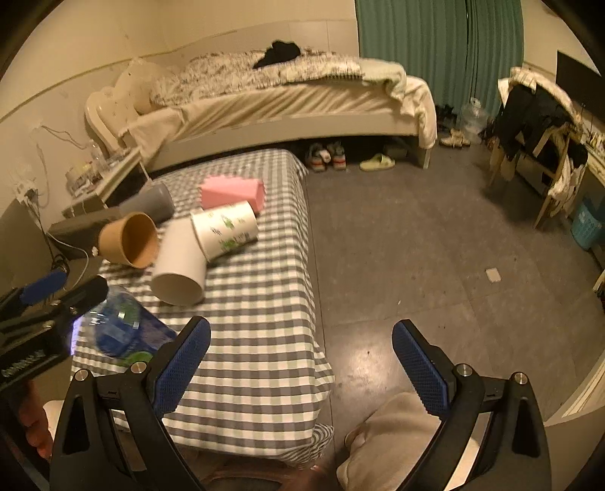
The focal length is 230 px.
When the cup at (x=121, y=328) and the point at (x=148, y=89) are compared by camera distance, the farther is the point at (x=148, y=89).
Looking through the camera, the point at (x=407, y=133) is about 1157 mm away.
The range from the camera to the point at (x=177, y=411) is 183 mm.
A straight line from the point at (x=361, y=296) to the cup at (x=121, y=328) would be 772 mm long.
